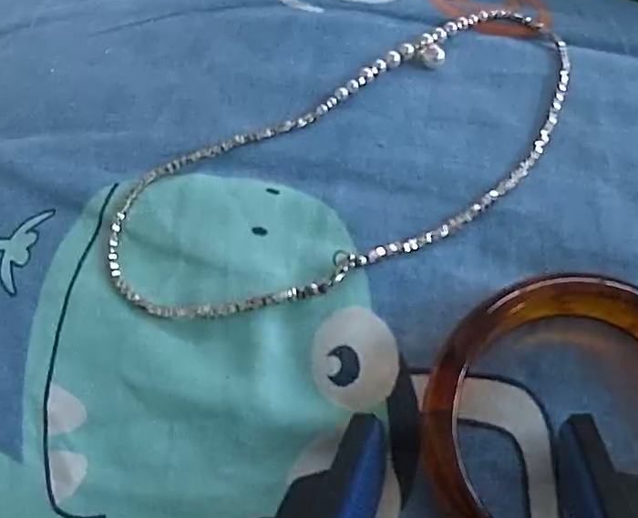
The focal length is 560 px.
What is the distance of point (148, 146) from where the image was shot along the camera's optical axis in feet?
0.567

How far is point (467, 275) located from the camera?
0.452ft

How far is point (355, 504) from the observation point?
90 mm

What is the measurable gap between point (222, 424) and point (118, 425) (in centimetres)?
2.8

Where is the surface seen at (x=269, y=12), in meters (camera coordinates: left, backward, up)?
(0.024, -0.205, 0.095)

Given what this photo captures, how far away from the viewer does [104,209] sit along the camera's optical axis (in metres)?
0.162

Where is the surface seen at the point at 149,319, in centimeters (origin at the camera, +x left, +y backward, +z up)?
(4.5, -14.1, -1.5)

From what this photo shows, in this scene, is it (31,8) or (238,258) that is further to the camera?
(31,8)

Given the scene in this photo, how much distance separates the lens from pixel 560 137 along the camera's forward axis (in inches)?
6.25

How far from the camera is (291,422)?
12.4 centimetres

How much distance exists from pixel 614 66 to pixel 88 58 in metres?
0.205

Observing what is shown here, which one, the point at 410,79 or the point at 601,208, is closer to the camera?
the point at 601,208

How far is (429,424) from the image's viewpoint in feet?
0.372

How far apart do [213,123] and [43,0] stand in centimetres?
16.6

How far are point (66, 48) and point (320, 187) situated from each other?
145mm

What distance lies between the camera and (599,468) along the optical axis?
85 millimetres

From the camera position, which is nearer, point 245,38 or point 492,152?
point 492,152
